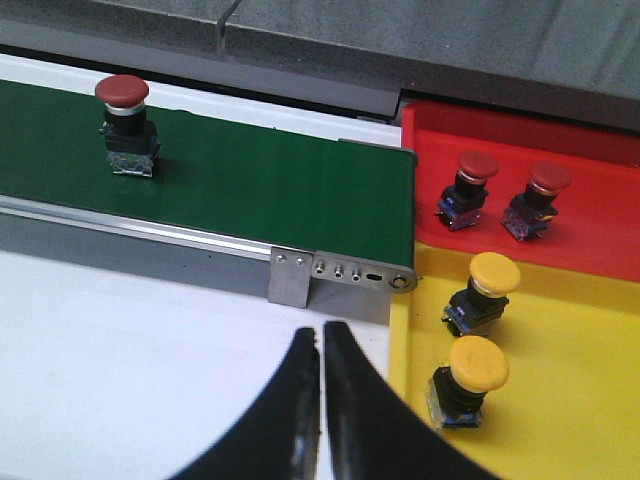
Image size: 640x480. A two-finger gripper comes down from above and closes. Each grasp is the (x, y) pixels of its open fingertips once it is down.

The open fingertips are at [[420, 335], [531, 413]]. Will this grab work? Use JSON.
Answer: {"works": true}

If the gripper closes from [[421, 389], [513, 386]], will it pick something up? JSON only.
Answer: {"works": true}

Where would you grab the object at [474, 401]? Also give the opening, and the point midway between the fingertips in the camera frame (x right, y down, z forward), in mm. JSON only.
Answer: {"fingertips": [[424, 380], [507, 384]], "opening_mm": 57, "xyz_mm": [100, 103, 332]}

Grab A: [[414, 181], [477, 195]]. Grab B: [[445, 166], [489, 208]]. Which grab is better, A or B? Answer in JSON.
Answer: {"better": "B", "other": "finger_hits_object"}

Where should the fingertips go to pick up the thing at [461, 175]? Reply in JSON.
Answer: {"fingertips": [[440, 176], [498, 196]]}

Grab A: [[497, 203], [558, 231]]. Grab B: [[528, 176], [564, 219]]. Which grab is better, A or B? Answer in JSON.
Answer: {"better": "B", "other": "misses"}

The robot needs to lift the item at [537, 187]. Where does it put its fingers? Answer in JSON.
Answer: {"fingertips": [[509, 185], [567, 211]]}

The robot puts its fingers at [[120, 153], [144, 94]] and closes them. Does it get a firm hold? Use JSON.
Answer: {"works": true}

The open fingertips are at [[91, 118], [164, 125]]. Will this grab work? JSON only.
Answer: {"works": true}

